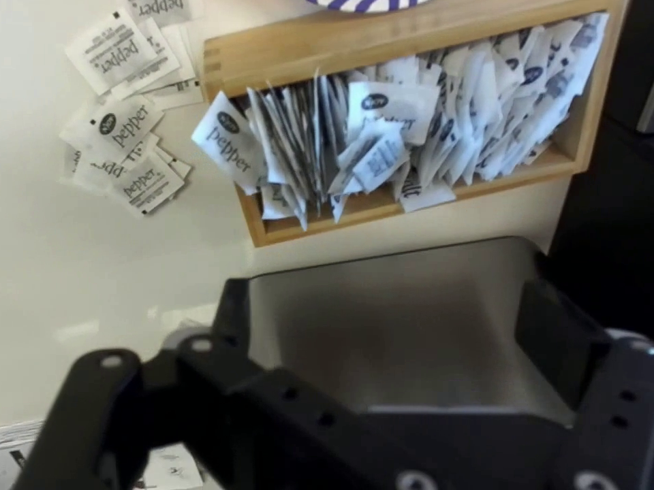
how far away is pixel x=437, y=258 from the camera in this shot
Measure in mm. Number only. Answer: 355
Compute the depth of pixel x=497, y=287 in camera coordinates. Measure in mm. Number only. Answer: 338
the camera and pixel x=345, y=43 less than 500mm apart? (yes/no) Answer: yes
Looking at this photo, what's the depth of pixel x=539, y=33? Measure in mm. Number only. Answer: 213
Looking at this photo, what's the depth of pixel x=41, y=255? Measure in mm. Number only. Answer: 303
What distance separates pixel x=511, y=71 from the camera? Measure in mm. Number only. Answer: 218
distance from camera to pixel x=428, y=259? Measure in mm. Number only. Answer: 354
